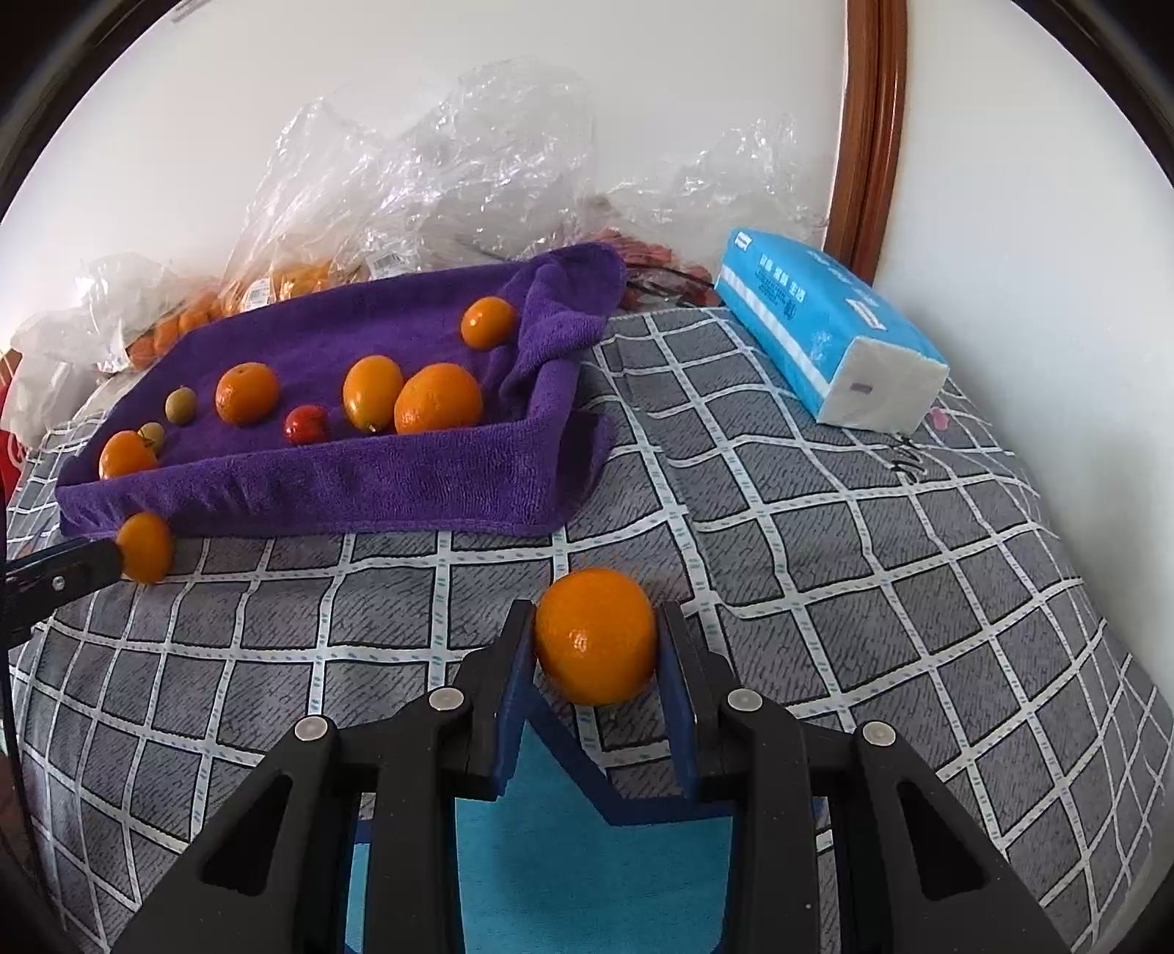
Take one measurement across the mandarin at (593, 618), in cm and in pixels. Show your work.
Physical size ≈ 3.5 cm
Endpoints: (586, 568), (606, 705)
Size in the image = sqrt((606 - 586)^2 + (705 - 568)^2) = 138 px
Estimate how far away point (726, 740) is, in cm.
7.0
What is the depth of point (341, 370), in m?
0.25
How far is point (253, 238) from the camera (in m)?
0.30
